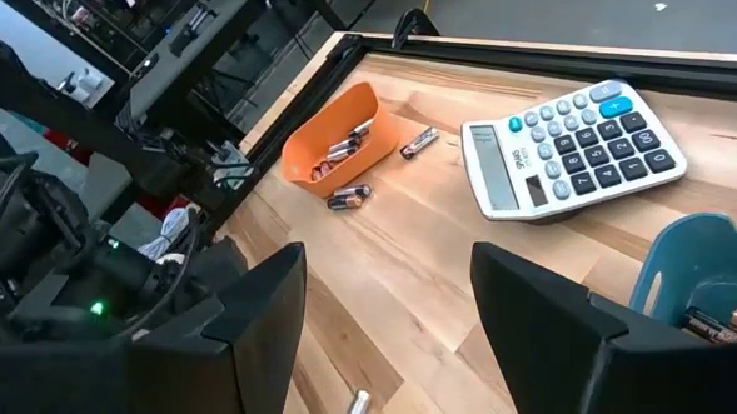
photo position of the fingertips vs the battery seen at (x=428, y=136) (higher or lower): Lower.
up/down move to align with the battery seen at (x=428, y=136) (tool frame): 5.3 centimeters down.
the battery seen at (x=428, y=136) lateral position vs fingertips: 7.3 centimeters right.
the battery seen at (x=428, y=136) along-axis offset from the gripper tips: 37.3 centimeters.
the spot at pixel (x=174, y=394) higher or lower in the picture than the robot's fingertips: Lower.
